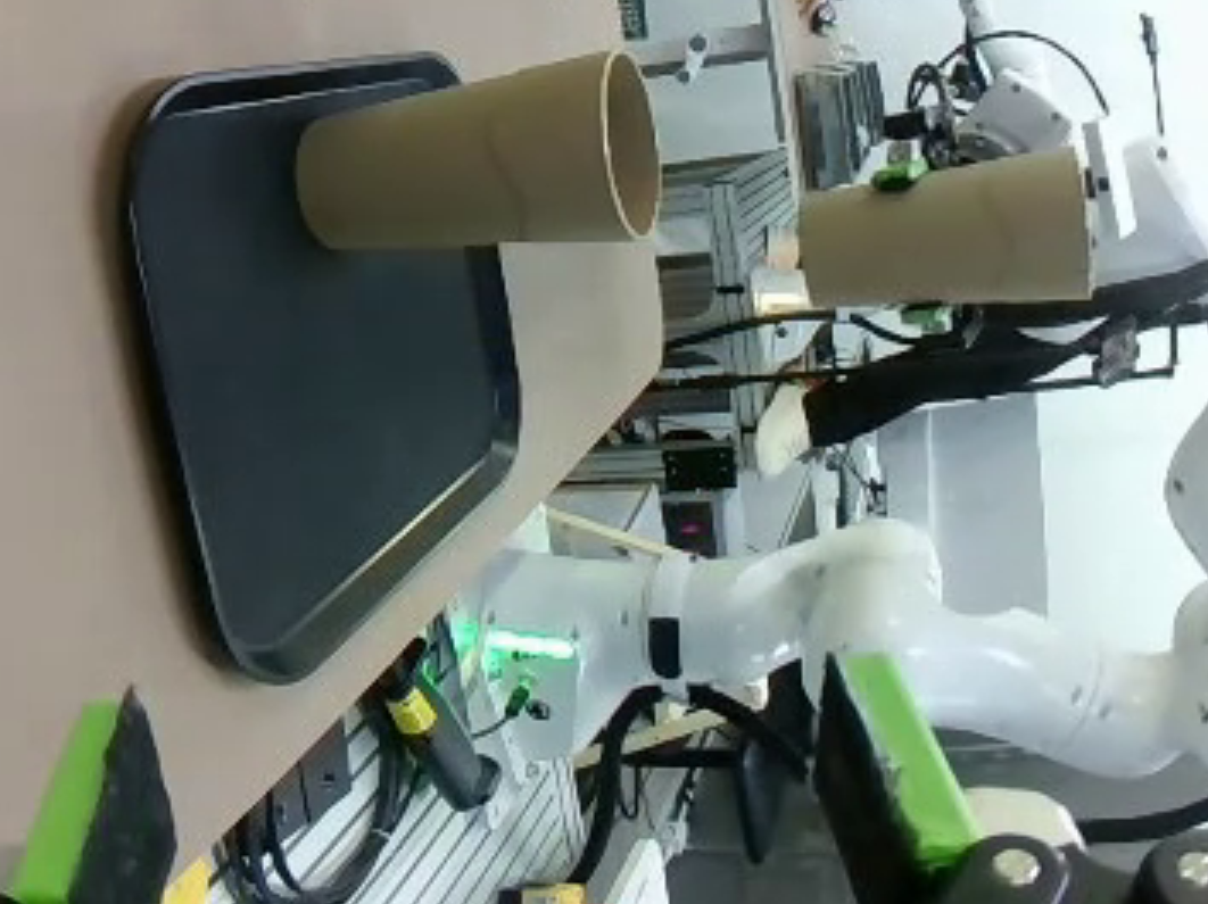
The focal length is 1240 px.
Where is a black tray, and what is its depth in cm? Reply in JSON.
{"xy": [332, 390], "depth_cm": 59.5}
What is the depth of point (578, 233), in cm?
54.0
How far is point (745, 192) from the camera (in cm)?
286.4
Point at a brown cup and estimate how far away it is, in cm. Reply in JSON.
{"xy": [537, 155], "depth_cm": 51.9}
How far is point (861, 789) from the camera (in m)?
0.117
